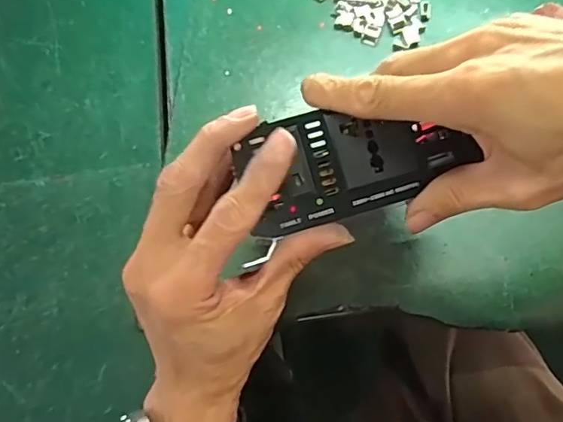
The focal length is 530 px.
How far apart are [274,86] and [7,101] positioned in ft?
0.952

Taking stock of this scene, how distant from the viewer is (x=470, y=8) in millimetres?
581

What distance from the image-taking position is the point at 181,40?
60.6 cm

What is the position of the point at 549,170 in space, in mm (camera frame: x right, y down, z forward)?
(118, -18, 222)

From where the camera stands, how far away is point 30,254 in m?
0.526

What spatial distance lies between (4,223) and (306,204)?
0.397m

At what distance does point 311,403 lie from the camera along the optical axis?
111.2 cm

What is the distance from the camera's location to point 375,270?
48.0 centimetres

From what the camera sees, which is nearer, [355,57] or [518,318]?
[518,318]

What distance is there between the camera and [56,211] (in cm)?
54.5

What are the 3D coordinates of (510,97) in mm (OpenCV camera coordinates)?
(96, -47, 213)

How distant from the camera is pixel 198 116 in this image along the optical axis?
0.562m

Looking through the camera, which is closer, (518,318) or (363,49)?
(518,318)

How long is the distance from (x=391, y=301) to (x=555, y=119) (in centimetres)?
28.9

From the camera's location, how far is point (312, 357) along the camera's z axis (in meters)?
1.125

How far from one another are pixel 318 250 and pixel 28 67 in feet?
1.623

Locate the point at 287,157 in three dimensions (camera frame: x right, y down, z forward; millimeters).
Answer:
(4, -24, 242)

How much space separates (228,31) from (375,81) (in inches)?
15.77

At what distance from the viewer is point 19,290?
1.680 feet

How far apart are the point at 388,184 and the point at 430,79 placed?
0.060 meters
